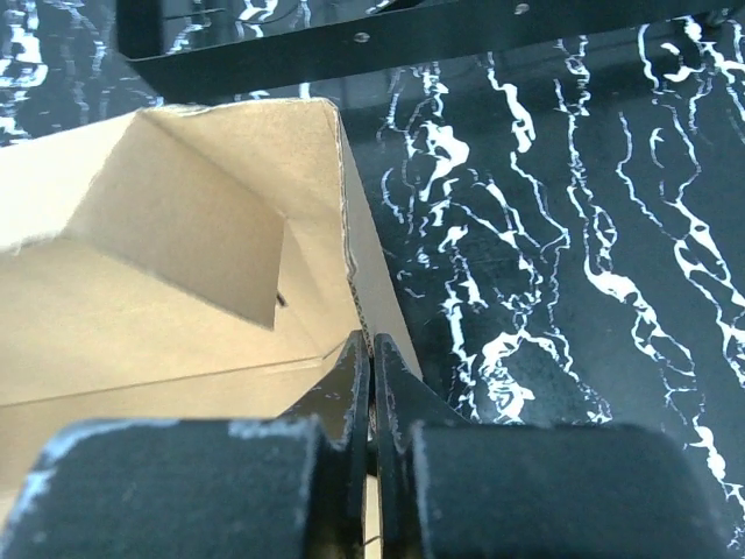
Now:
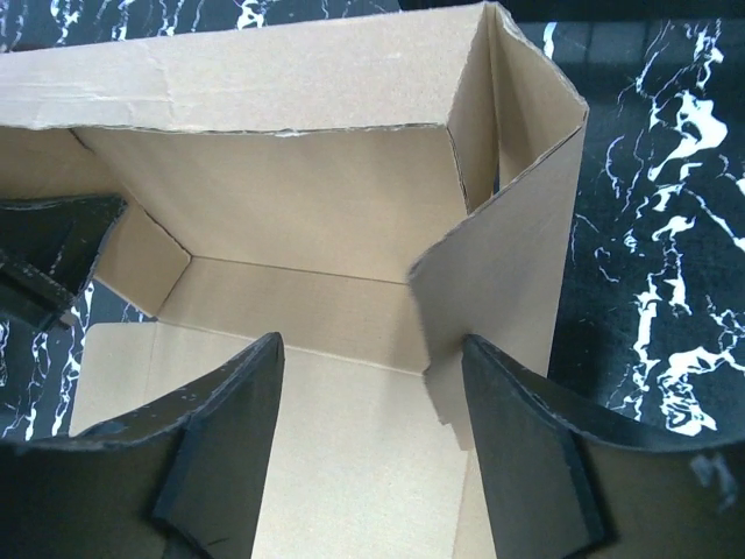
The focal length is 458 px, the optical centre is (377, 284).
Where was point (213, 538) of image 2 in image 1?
on the gripper
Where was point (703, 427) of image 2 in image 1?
[525, 400]
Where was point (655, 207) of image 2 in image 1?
[434, 224]
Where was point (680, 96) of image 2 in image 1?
[425, 126]
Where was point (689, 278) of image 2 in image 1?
[477, 277]
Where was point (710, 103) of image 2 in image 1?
[449, 127]
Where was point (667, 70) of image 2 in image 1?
[409, 106]
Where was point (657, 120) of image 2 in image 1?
[414, 149]
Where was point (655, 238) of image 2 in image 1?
[442, 249]
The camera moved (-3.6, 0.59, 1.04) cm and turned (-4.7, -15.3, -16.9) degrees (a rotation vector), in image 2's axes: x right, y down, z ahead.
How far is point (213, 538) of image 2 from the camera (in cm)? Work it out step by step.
In image 1: it moves with the camera, so can't triangulate
Depth ≈ 8.6 cm
